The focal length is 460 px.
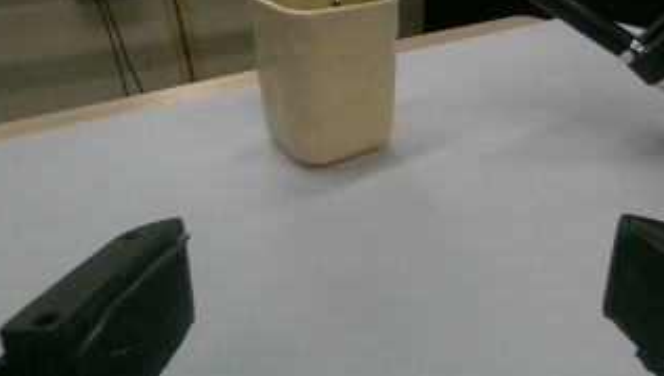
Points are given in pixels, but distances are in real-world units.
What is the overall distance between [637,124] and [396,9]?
23.9 cm

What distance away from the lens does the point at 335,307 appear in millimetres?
223

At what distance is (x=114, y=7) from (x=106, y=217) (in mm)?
1234

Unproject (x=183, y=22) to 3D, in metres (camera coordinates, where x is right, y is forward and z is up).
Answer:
(-0.454, 1.444, 0.511)

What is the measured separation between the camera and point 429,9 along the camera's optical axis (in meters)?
1.47

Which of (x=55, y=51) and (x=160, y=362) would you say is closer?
(x=160, y=362)

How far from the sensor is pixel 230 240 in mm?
269

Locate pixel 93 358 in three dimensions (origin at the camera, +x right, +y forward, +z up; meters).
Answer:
(-0.032, 0.062, -0.023)

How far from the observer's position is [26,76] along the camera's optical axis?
1264 millimetres

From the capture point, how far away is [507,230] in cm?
26.6

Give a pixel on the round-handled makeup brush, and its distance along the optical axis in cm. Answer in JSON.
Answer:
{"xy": [589, 17], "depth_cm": 30.9}

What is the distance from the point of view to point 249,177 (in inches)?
12.78

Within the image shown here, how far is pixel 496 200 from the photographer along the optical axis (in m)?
0.29

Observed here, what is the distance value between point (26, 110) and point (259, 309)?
1.37m

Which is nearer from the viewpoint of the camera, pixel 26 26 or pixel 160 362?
pixel 160 362

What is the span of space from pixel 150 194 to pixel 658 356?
11.74 inches

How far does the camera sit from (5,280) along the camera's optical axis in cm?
24.8

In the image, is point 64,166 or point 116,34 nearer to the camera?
point 64,166
